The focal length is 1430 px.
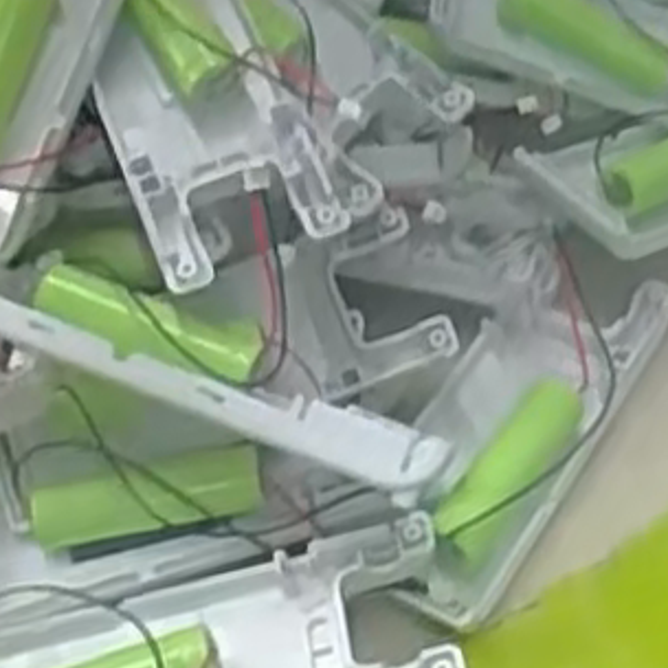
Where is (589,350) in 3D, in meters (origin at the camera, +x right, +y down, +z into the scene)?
(0.063, 0.004, 0.352)

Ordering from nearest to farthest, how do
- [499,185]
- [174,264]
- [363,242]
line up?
[174,264]
[363,242]
[499,185]

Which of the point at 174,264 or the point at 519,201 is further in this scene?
the point at 519,201

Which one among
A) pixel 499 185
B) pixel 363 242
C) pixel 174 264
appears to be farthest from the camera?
pixel 499 185

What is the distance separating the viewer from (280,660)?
0.987ft

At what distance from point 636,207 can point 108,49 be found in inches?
5.22

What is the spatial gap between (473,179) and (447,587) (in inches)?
4.46

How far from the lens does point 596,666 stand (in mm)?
301

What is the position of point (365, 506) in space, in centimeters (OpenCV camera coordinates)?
(0.7, 3.6, 31.2)

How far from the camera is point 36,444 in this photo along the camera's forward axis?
0.32m

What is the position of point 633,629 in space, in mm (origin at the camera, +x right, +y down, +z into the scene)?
(63, 62, 307)

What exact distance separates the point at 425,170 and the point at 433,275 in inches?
1.04

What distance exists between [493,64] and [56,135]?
0.399ft

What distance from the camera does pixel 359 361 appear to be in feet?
1.08

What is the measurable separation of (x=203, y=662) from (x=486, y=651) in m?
0.06

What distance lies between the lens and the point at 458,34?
36.6 cm

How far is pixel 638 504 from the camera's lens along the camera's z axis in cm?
32.9

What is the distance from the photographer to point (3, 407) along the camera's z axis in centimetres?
31.5

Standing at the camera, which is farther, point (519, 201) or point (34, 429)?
point (519, 201)

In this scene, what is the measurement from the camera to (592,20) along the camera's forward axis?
1.255 feet

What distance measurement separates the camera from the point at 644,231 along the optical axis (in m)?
0.34

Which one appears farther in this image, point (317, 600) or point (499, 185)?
point (499, 185)

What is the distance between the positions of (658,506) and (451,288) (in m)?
0.07
